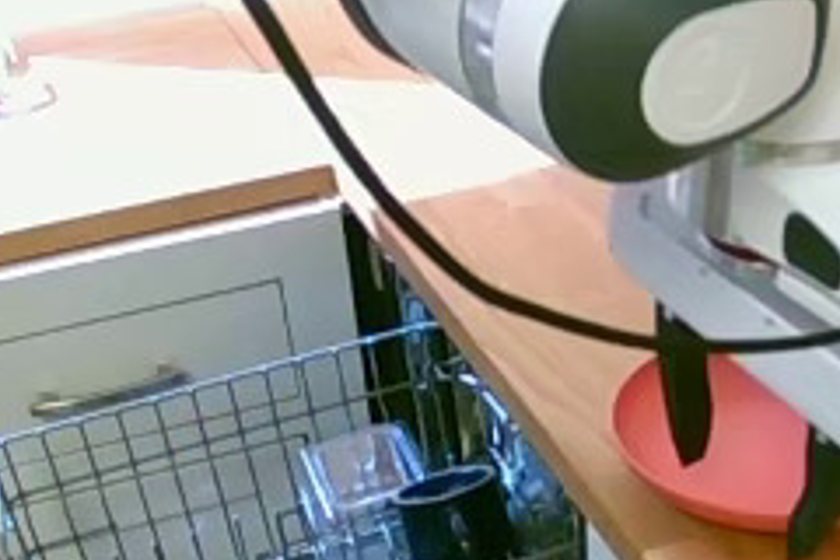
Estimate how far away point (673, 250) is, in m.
0.614
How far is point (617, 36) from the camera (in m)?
0.408
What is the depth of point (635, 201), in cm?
62.8
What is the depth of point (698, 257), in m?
0.599
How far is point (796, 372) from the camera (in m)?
0.565
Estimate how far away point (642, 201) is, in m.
0.623
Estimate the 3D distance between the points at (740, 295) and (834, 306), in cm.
7.5
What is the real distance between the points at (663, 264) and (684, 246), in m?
0.023
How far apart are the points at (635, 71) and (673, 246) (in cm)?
20.4
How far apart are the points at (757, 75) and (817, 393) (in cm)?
16.2
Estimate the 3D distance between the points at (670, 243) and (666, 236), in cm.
0.4
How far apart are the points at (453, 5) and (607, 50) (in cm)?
6.8
